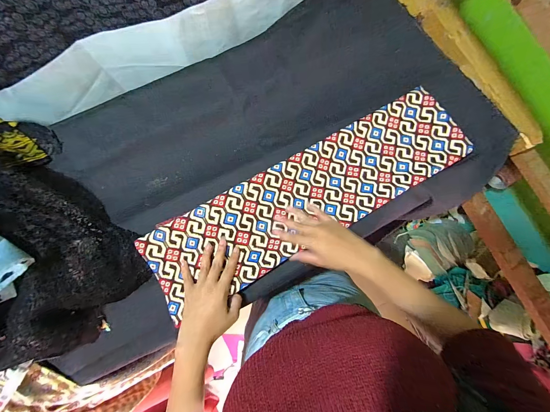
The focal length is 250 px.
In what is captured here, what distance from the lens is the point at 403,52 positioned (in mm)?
505

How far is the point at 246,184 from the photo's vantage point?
43.6 cm

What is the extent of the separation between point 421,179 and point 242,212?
323mm

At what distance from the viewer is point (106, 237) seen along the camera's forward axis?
42.0 cm

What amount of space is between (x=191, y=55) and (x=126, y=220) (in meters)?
0.51

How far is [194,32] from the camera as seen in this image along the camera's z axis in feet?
2.06

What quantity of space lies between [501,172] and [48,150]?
101.4 centimetres

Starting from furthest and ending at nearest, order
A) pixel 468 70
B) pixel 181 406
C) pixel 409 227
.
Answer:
pixel 409 227, pixel 468 70, pixel 181 406

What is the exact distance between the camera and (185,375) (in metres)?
0.34

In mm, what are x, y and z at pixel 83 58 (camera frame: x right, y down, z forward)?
(-457, -354, 587)

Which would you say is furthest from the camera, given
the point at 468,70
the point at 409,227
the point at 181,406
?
the point at 409,227

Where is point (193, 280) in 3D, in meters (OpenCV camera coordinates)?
(-0.137, 0.125, 0.410)

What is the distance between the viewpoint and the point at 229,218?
42.9cm

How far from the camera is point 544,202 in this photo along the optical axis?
50.2 cm

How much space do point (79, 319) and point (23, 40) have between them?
555 mm

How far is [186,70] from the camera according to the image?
495 mm

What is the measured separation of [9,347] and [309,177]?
0.49m

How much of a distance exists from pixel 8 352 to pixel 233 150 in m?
0.44

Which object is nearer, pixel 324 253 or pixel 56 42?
pixel 324 253

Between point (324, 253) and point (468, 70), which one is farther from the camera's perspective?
point (468, 70)

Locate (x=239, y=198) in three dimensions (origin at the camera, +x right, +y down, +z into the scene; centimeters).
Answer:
(-6.3, -1.3, 43.2)

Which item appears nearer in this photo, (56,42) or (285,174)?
(285,174)

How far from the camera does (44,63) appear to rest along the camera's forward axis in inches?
21.22
